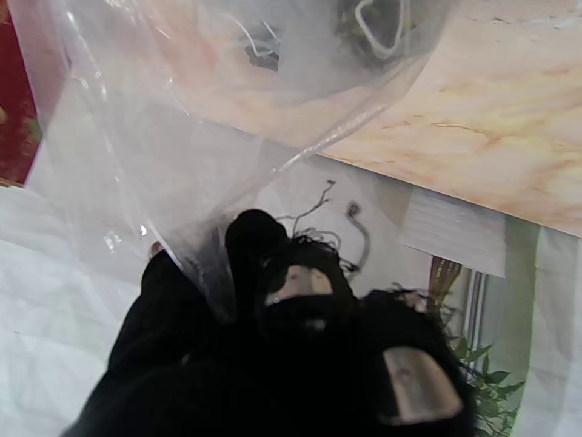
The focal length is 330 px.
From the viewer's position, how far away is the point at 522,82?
0.792ft

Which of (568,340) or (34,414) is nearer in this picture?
(34,414)

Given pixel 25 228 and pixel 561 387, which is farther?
pixel 561 387

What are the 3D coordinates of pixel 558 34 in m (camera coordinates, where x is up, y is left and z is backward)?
(0.103, -0.150, -0.197)

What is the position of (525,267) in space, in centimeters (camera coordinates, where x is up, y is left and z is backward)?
(-7.3, -35.0, -51.6)

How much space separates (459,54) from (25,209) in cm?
49.9

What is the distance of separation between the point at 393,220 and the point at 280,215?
0.170 meters

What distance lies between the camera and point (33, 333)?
36.9 centimetres

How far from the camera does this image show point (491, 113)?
0.947 feet

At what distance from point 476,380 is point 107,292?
19.79 inches

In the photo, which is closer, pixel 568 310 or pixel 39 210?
pixel 39 210

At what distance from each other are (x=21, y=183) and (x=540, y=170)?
478 millimetres

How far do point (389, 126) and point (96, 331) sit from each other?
16.40 inches

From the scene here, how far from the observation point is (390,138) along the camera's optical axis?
0.385 metres

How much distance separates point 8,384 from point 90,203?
0.231 metres

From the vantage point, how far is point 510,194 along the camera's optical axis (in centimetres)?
44.7

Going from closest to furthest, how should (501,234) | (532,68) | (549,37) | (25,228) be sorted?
(549,37)
(532,68)
(25,228)
(501,234)

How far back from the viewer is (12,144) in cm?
21.7

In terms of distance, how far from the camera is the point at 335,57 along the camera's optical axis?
330mm

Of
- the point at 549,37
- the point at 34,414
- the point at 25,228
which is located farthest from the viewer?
the point at 25,228

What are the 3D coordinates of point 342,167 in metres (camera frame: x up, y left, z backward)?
(0.077, -0.077, -0.517)

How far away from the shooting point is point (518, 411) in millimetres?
455

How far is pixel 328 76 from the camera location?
0.333 m
